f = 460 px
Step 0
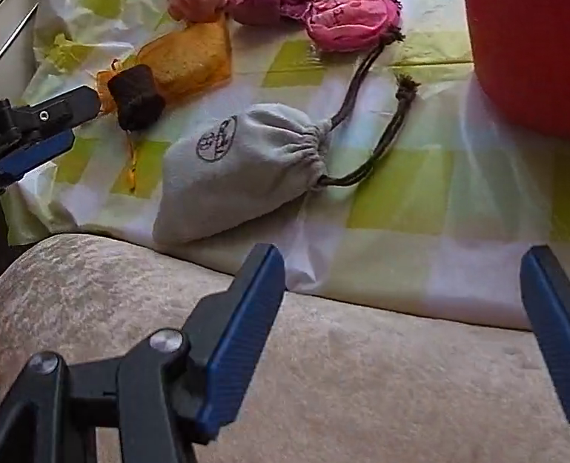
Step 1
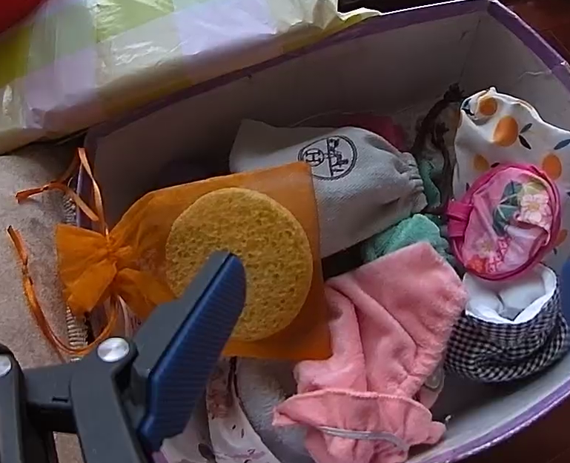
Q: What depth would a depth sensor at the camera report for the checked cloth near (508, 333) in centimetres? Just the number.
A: 21.1
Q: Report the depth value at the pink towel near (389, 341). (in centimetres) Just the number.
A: 23.1
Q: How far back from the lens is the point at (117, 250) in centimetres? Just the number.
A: 22.3
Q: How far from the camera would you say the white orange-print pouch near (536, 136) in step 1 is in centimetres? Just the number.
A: 25.0
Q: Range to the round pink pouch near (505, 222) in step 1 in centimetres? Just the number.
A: 24.2
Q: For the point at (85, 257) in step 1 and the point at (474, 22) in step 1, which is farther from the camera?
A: point at (474, 22) in step 1
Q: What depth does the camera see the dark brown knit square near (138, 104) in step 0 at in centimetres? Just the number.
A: 37.1
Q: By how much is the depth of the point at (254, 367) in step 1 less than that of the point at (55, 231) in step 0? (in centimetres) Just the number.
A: 14.7
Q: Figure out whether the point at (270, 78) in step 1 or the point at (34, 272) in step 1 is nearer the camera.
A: point at (34, 272) in step 1
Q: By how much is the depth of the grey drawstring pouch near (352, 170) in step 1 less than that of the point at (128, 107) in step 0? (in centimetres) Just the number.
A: 11.6
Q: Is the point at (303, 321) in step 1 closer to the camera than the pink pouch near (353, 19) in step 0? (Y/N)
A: Y
